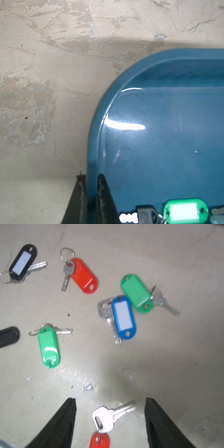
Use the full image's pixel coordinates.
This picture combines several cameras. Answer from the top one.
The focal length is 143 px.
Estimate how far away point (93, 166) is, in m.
0.077
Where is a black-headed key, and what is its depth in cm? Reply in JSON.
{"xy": [144, 216], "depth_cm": 13.3}
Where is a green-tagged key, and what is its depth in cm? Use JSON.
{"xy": [184, 212], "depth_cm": 13.6}
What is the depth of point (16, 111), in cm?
17.2
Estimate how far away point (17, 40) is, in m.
0.204
